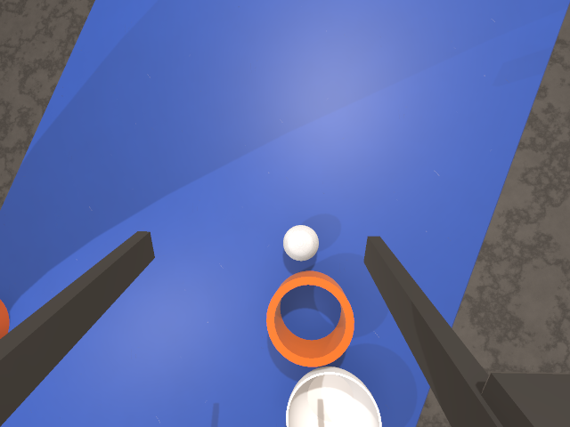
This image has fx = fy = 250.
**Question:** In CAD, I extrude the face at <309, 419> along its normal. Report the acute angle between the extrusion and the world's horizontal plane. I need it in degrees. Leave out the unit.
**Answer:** 42

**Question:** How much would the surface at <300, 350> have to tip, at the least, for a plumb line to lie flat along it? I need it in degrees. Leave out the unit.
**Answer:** 0

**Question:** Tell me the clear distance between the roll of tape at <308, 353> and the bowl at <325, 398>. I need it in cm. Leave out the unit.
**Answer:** 0.7

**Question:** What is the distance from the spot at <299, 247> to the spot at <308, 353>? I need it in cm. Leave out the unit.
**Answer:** 11.6

